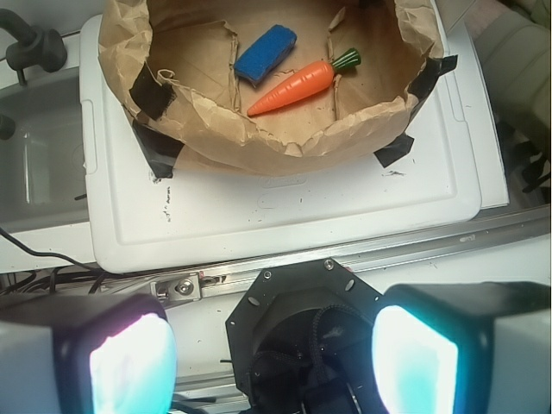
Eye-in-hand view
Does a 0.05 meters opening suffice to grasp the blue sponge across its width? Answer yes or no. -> yes
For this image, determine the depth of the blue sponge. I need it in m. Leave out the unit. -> 0.283
